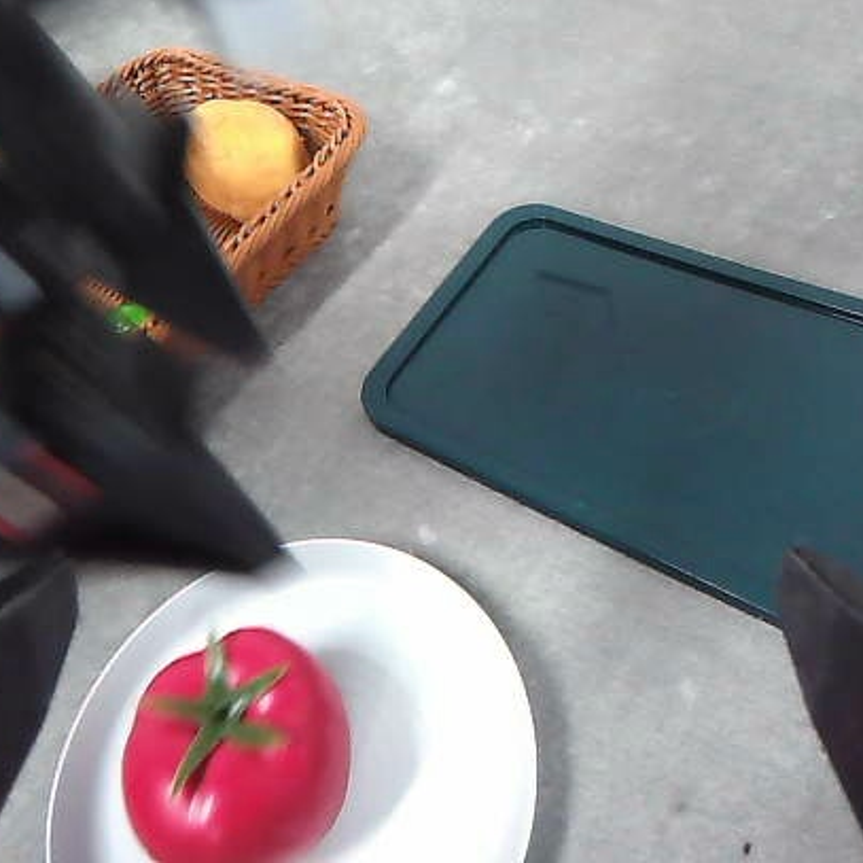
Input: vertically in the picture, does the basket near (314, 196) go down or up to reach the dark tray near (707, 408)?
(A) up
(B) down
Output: B
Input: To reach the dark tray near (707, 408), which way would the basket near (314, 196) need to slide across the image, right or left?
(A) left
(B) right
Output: B
